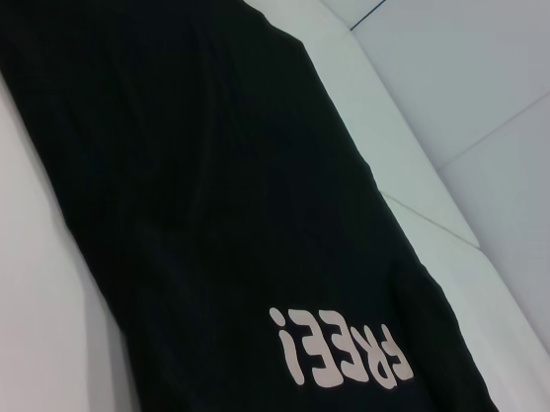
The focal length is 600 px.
[request] Need depth of the shirt at (207, 187) from the camera.
[reply] 403 mm
[request] So how far away from us is the surface at (99, 125) in this picture?
[reply] 341 mm
[request] Report the depth value at the surface at (323, 200).
[reply] 562 mm
[request] Am I right that the surface at (497, 123) is closer to the camera than the surface at (473, 363), or not?
[reply] No
[request] Out of the surface at (406, 258) and the surface at (50, 207), which is closer in?
[reply] The surface at (50, 207)
